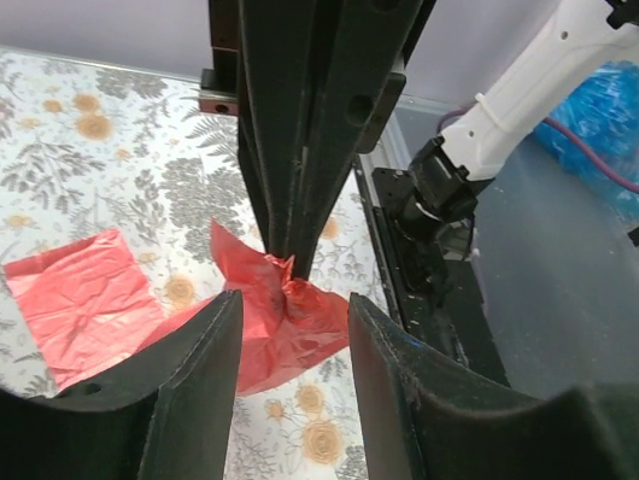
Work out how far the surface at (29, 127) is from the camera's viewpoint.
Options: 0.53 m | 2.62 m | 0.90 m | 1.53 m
0.53 m
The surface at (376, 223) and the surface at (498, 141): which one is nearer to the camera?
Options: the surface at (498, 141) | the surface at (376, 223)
the surface at (498, 141)
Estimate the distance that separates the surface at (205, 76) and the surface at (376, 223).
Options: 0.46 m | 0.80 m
0.46 m
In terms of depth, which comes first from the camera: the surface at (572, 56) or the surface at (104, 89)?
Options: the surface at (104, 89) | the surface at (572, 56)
the surface at (572, 56)
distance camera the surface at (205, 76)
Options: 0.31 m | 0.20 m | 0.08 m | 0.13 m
0.20 m
